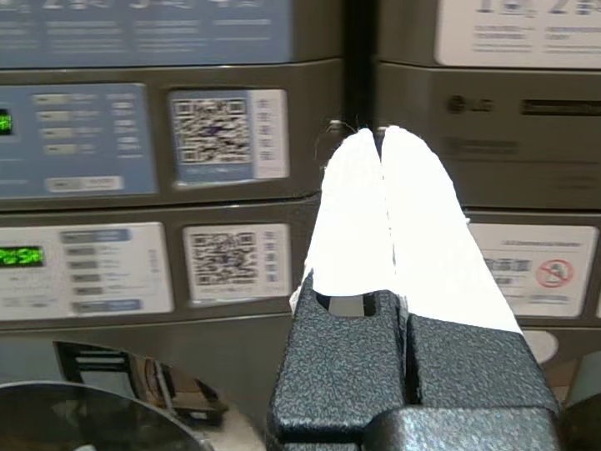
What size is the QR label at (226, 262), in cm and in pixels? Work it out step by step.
Actual span ≈ 10.0 cm
Endpoints: (187, 265), (288, 259)
Span in pixels = sqrt((288 - 187)^2 + (265 - 259)^2) = 101 px
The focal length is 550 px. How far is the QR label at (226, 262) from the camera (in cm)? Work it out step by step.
Depth = focal length * actual span / span in pixels = 550 * 10.0 / 101 = 54.5 cm
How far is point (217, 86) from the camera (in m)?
0.474
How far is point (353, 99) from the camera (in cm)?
52.7
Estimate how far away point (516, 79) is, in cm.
46.1
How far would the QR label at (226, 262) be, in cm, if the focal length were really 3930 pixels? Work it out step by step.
Depth = focal length * actual span / span in pixels = 3930 * 10.0 / 101 = 389.1 cm
